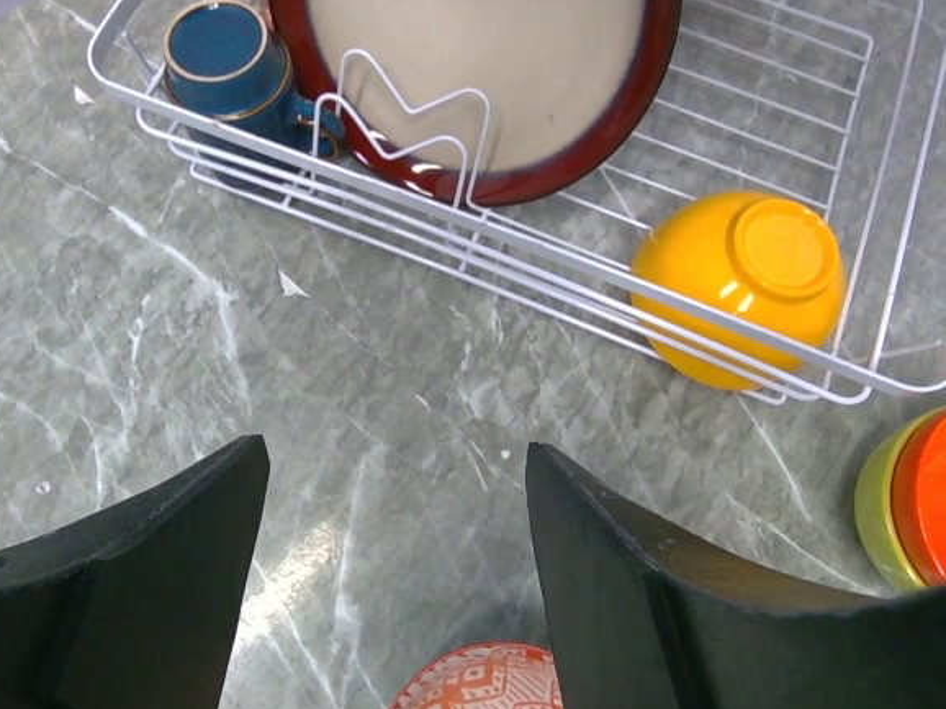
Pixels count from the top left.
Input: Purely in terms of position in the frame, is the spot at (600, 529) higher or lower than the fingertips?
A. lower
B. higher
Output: A. lower
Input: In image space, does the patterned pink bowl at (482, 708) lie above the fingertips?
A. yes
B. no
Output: B. no
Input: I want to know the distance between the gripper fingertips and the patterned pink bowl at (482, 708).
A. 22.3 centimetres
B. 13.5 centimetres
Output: A. 22.3 centimetres
